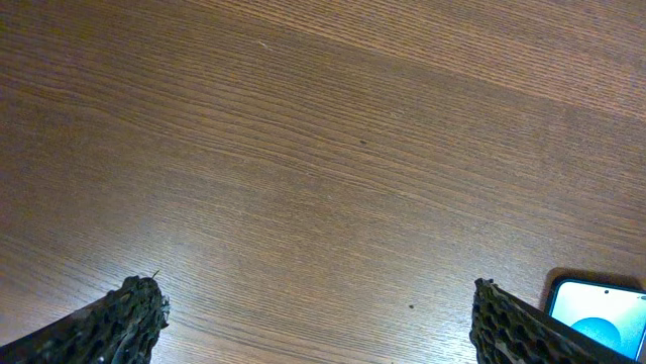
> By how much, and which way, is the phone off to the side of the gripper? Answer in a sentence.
For the fingers to line up with the phone, the hand should shift 227 mm to the right.
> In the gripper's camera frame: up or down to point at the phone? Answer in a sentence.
To face the phone head-on, the arm should shift in its camera frame down.
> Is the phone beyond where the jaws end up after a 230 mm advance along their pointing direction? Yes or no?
no
